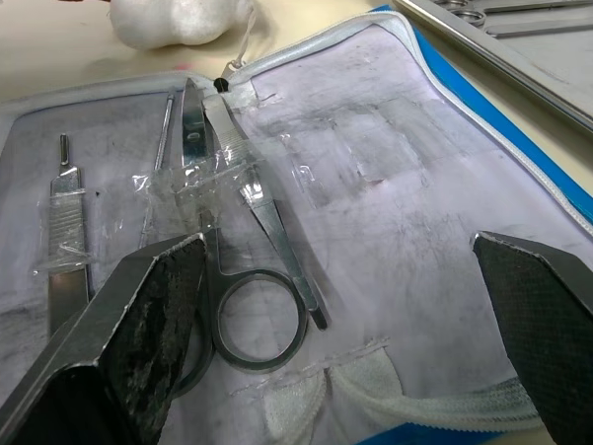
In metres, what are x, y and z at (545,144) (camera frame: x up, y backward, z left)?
(0.027, -0.134, -0.088)

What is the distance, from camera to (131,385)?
2.39 inches

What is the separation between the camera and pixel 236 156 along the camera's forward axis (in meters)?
0.126

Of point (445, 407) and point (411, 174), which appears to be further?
point (411, 174)

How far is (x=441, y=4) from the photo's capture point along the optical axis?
0.193m

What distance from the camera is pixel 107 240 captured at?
11.2 centimetres

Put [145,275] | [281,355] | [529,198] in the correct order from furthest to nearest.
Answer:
[529,198] → [281,355] → [145,275]

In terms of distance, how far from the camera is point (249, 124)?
14.6 centimetres

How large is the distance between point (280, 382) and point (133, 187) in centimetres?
7.5

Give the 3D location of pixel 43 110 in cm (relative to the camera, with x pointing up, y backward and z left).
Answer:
(4.5, -15.4, 10.1)

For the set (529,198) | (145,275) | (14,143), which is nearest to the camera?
(145,275)

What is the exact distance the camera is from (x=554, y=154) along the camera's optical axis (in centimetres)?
13.0

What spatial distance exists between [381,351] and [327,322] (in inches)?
0.59

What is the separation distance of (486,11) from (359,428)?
0.212 m

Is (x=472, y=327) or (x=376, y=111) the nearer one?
(x=472, y=327)

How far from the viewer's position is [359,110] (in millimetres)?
146

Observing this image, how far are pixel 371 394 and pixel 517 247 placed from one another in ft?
0.147

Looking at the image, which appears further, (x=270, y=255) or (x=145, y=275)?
(x=270, y=255)

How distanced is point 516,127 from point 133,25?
0.577ft

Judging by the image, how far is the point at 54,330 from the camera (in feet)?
0.302

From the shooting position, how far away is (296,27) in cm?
19.9

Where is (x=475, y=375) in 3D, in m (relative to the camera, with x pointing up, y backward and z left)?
(-0.035, -0.086, -0.040)

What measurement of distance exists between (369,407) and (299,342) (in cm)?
2.2
